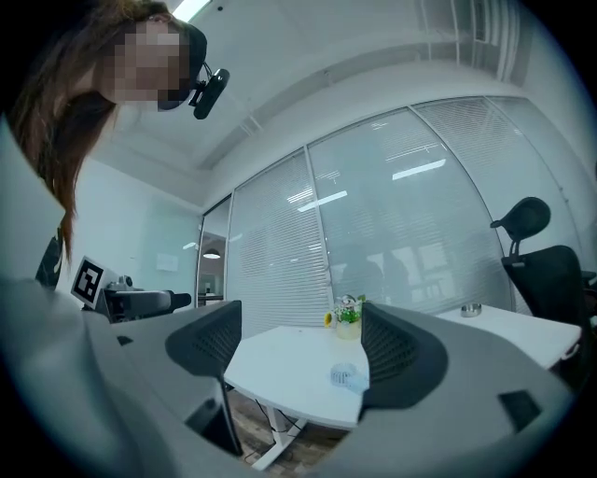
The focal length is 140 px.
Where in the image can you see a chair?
(528, 233)

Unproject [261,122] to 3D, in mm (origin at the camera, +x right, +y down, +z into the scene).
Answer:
(-624, -1830, 1876)

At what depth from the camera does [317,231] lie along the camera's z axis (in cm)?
97.2

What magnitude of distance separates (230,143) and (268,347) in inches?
113.20

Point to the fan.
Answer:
(347, 377)

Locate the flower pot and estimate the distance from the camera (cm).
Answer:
(347,314), 53.8 cm

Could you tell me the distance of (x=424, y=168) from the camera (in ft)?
2.254

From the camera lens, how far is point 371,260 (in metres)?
0.753

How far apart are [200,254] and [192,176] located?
4.923 ft

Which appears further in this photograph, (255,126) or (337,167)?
(255,126)

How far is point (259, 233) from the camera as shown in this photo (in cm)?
126.2

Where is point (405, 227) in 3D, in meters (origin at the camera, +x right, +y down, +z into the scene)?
(0.604, -0.048, 0.698)

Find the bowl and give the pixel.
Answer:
(470, 309)

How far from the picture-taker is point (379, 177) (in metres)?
0.843

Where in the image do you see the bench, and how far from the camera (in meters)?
[279,359], 0.415 meters

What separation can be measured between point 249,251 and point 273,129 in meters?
1.695

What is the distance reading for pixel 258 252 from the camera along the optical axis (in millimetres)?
1202

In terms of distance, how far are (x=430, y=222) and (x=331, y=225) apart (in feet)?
1.999

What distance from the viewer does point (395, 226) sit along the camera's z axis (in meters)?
0.727

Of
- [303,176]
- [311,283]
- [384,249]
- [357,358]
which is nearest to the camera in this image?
[357,358]

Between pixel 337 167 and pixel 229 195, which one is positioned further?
pixel 229 195

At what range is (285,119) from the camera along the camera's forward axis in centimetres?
160.9
